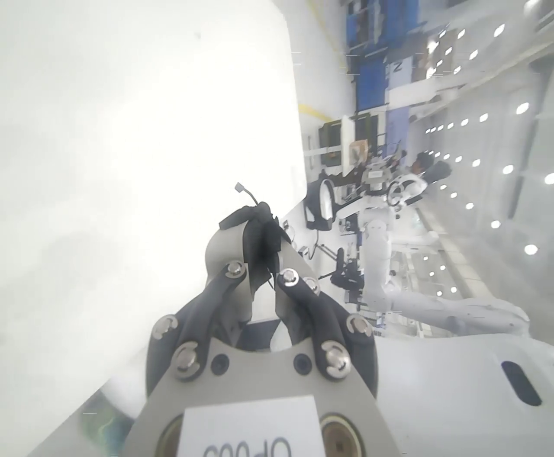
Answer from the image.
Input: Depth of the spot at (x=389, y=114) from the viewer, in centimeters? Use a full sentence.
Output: In camera coordinates, the spot at (x=389, y=114) has a depth of 534.3 cm.
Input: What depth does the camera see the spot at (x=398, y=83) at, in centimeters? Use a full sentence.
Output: Looking through the camera, the spot at (x=398, y=83) is about 511.2 cm away.
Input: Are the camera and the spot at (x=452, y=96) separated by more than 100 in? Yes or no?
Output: Yes
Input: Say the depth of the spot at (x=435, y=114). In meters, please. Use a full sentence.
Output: The distance from the camera to the spot at (x=435, y=114) is 5.381 m.
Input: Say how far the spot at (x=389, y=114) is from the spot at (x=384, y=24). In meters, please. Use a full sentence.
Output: A string stretched from the spot at (x=389, y=114) to the spot at (x=384, y=24) would measure 1.926 m.
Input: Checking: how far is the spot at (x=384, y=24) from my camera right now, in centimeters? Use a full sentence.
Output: From the viewpoint of this photo, the spot at (x=384, y=24) is 439.0 cm away.
